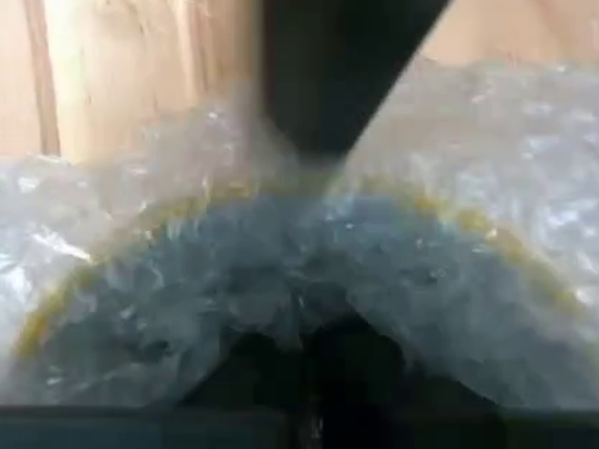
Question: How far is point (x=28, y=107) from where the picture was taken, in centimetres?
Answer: 15.0

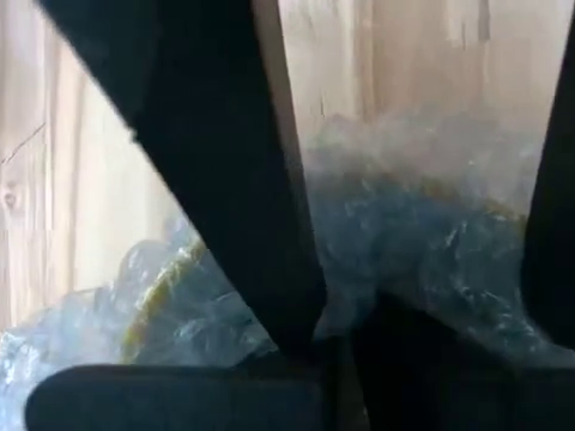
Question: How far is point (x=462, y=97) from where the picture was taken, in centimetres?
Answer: 14.8

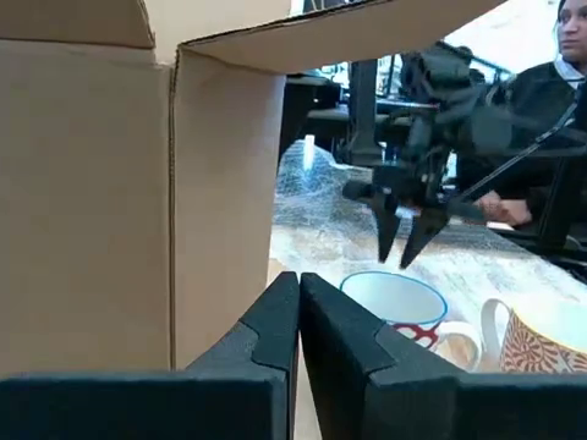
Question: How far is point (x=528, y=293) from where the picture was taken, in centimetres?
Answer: 58.6

